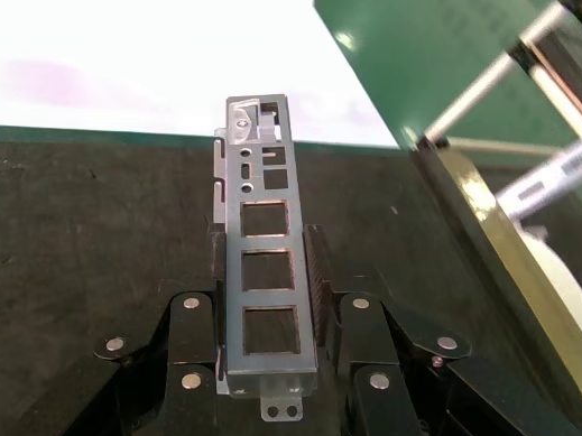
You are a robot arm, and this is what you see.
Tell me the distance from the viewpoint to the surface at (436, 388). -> approx. 10.8 cm
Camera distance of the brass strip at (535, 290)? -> approx. 35.2 cm
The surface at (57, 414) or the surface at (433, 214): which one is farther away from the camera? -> the surface at (433, 214)
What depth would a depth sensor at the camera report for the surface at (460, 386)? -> approx. 10.1 cm
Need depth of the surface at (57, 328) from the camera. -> approx. 19.2 cm
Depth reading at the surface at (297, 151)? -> approx. 33.6 cm
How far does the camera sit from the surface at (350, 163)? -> approx. 35.7 cm
